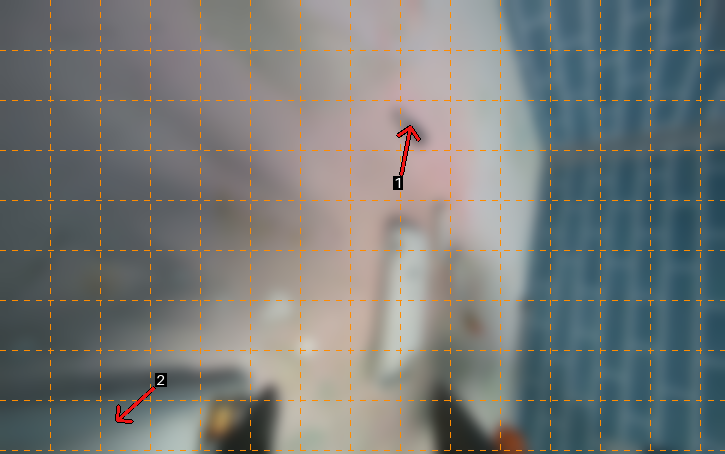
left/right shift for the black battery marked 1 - 5 cm to the right
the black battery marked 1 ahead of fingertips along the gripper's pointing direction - 19 cm
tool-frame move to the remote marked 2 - 9 cm to the left, 2 cm down and 0 cm forward
